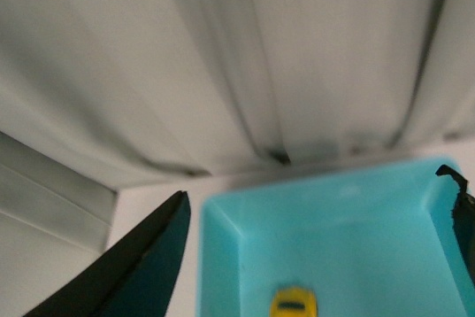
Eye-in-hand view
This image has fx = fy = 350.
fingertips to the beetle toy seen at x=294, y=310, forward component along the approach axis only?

0.120 m

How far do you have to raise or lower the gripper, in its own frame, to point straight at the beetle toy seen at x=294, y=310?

0.254 m down

